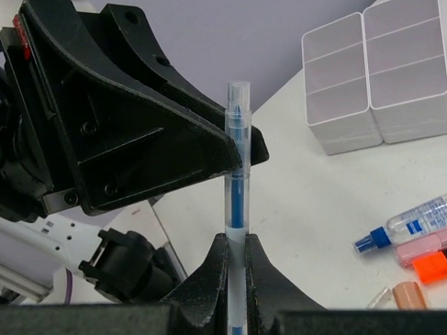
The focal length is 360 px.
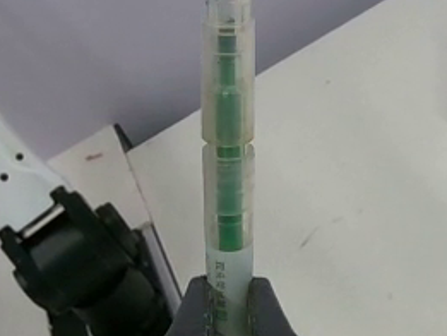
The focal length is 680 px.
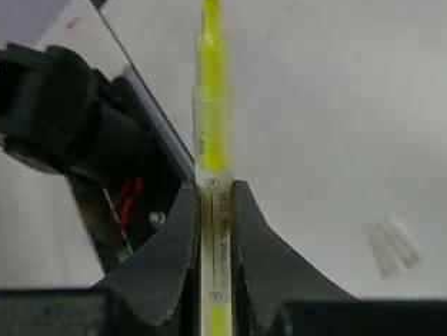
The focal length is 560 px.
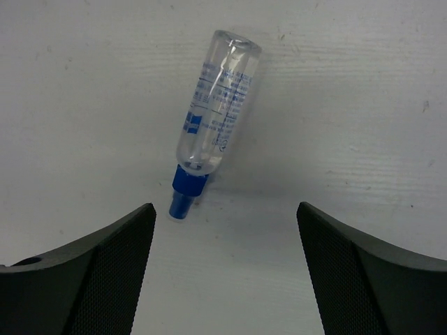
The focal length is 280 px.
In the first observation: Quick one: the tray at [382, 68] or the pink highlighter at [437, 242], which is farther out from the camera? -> Farther: the tray
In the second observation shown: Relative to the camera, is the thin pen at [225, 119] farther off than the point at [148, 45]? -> No.
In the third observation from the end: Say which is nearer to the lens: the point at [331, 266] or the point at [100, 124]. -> That's the point at [331, 266].
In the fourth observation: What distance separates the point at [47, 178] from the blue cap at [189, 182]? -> Around 14.0 centimetres, point to point.
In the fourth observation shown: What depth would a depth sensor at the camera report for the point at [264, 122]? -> 19.2 centimetres from the camera.
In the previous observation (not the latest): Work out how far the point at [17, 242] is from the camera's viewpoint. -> Its depth is about 59.3 centimetres.
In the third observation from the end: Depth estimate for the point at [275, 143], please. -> The depth is 68.6 centimetres.
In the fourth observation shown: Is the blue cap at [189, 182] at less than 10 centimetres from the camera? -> No.
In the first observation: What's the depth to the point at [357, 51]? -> It's roughly 51.9 centimetres from the lens.
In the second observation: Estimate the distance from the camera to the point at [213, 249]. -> Looks like 13.2 centimetres.
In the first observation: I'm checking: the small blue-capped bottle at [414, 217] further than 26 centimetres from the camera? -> Yes.
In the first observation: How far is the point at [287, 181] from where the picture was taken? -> About 58.2 centimetres.
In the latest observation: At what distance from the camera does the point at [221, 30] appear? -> The point at [221, 30] sits about 17.8 centimetres away.
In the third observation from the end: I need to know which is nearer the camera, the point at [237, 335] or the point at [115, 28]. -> Looks like the point at [237, 335].
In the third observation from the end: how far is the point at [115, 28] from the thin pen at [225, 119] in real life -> Just about 65.8 centimetres.
